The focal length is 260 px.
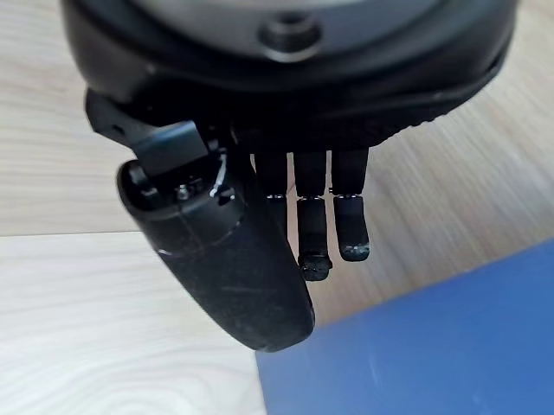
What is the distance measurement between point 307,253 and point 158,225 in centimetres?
9.7

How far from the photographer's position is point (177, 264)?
67 mm

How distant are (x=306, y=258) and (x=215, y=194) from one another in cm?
9.5

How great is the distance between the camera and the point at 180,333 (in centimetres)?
25.6

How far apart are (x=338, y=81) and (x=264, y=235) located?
40 millimetres

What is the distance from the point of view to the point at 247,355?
0.898 feet

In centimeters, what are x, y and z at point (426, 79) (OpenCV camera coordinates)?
(2.9, -2.7, 5.0)

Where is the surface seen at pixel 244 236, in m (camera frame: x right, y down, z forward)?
(-0.008, 0.005, 0.065)

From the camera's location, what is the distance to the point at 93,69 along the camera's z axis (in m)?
0.046

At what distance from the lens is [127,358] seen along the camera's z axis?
23.0 centimetres

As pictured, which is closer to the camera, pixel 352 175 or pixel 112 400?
pixel 352 175

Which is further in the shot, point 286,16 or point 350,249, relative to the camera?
point 350,249

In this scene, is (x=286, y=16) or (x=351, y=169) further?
(x=351, y=169)

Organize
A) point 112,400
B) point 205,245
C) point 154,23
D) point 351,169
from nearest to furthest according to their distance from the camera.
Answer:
point 154,23
point 205,245
point 351,169
point 112,400

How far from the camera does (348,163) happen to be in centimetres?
13.1

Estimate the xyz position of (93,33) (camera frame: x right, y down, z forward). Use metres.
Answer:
(-0.029, -0.029, 0.041)

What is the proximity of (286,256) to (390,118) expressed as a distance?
0.153ft

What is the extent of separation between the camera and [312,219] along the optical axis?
0.487 ft

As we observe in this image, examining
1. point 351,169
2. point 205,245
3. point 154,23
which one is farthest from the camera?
point 351,169

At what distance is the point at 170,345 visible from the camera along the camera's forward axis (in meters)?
0.248

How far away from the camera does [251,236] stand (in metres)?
0.066

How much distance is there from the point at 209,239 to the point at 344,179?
9.4cm

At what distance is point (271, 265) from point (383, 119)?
47mm
